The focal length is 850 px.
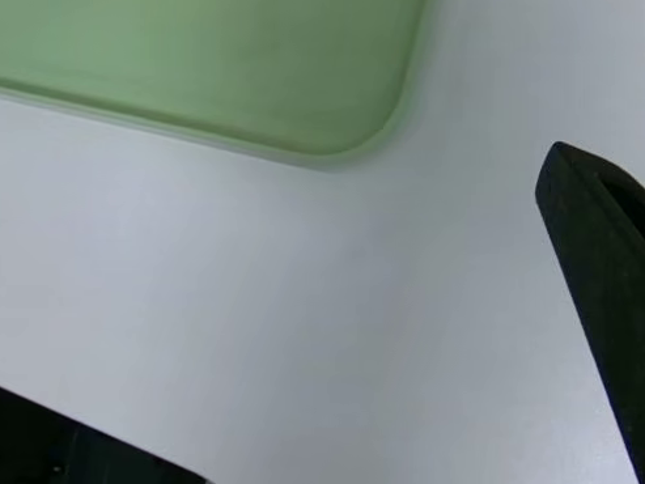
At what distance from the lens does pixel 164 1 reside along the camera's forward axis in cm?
37.5

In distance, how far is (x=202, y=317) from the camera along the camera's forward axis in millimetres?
371

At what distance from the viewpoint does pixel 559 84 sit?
1.089 feet

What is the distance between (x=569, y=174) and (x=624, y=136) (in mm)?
221

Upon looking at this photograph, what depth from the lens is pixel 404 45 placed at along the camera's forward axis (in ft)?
1.14

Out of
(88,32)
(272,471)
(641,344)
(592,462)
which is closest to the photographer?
(641,344)

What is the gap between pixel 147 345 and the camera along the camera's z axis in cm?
37.9

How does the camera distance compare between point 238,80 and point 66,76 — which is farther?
point 66,76

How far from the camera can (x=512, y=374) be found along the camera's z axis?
0.34 meters

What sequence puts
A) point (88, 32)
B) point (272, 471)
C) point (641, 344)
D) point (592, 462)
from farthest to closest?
1. point (88, 32)
2. point (272, 471)
3. point (592, 462)
4. point (641, 344)

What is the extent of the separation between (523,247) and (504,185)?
0.080 feet

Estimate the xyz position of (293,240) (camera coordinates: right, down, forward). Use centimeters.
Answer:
(-1.3, -0.1, 36.0)

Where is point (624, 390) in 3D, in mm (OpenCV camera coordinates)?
(33, 17, 106)

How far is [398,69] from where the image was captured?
0.35m

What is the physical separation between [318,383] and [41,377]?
13.8 centimetres

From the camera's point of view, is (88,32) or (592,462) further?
(88,32)

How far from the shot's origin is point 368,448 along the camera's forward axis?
35.1 cm

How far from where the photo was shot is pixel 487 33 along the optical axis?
33.9 centimetres

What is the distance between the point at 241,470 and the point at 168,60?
182 millimetres

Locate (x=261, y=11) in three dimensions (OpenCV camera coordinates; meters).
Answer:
(-0.027, -0.099, 0.362)

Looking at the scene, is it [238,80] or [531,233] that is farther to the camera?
[238,80]

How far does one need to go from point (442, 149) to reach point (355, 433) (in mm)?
117
